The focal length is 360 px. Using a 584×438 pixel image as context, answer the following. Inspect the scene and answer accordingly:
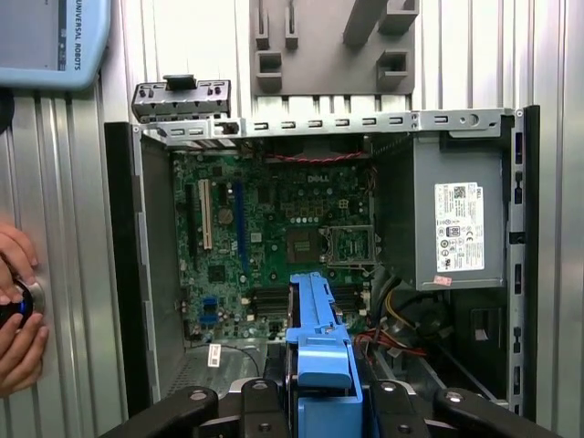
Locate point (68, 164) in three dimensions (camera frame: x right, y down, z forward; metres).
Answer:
(-0.289, -0.077, 0.463)

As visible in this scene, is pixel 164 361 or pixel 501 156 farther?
pixel 164 361

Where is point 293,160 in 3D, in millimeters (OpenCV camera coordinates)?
(1, -53, 301)

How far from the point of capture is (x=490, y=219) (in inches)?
12.39

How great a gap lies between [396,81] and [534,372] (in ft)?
1.11

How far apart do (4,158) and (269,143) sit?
1.260 ft

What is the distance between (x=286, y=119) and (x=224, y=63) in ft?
0.72

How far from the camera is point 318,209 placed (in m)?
0.45

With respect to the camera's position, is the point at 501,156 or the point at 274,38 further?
the point at 274,38

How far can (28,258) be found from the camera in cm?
45.9

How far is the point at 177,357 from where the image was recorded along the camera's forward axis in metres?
0.43

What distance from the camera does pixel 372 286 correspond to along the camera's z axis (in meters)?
0.47

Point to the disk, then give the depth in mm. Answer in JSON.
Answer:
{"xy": [315, 315], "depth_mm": 176}

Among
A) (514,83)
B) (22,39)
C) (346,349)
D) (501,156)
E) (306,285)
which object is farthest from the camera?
(514,83)

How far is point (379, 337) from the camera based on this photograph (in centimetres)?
43.0

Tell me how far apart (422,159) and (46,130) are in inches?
18.04

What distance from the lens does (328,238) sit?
450 millimetres

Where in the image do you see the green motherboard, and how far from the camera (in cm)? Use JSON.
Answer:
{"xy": [275, 229], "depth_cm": 45.4}

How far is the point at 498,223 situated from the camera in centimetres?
31.5
